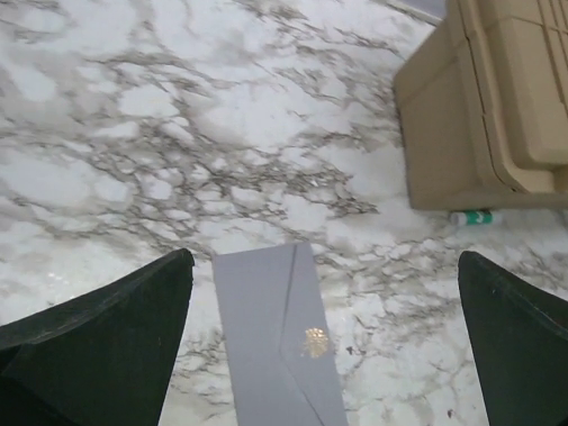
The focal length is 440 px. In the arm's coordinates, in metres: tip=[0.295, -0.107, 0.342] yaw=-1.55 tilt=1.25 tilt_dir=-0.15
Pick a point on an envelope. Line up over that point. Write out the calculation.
Envelope: at (280, 352)
Where the gripper would land: (189, 325)
Gap right in the picture ~ 0.094 m
Gap up in the picture ~ -0.024 m
Picture right, in the arm's axes = (cos(yaw), sin(yaw)) = (cos(-1.55), sin(-1.55)) = (0.021, -1.000)
Picture up, in the arm's axes = (-sin(yaw), cos(yaw)) = (1.000, 0.021)
Move = gap right * picture right + gap up * picture up = 0.094 * (0.021, -1.000) + (-0.024) * (1.000, 0.021) = (-0.022, -0.095) m
Goal = tip + move = (0.295, -0.107) + (-0.022, -0.095) = (0.273, -0.202) m
Distance to move = sqrt((-0.022)**2 + (-0.095)**2) = 0.098 m
Already lined up (within 0.02 m)? 0.098 >= 0.02, so no
